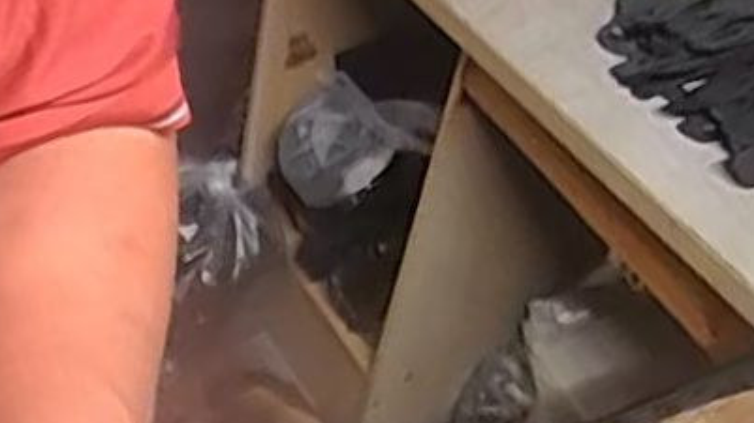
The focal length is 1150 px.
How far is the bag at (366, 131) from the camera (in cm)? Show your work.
Endpoints: (292, 192), (436, 107)
Actual span ≈ 21.2 cm
Span in the image = √((436 − 292)² + (192 − 107)²) = 167 px
Depth = focal length × actual span ÷ span in the image = 1150 × 21.2 ÷ 167 = 146.0 cm
